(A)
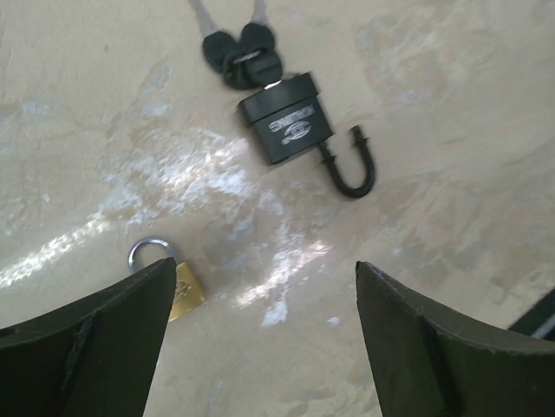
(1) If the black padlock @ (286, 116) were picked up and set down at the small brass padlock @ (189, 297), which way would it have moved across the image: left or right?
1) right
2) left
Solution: 2
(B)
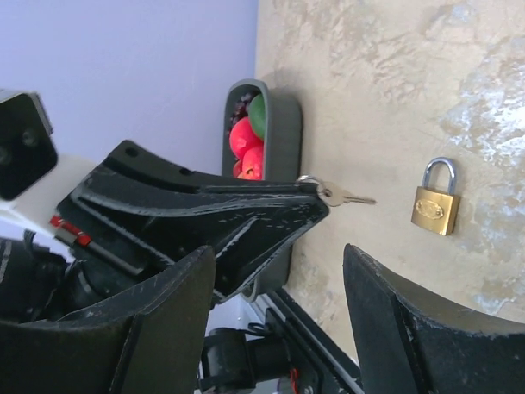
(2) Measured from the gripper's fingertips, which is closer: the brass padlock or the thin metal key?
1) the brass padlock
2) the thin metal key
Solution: 2
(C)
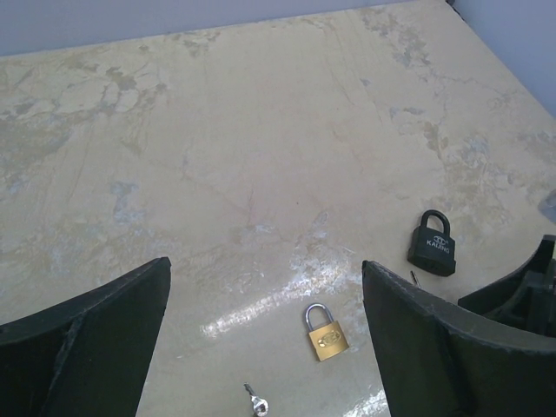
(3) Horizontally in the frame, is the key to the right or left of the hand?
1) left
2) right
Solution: 1
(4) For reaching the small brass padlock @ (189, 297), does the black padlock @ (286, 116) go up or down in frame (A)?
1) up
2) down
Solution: 2
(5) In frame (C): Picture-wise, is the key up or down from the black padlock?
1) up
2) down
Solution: 2
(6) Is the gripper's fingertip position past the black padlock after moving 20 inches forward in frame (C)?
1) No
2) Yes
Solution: 2
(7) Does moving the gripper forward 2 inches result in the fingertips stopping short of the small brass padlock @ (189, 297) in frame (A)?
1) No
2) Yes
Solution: 1
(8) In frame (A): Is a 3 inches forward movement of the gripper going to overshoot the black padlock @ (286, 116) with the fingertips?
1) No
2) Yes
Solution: 1
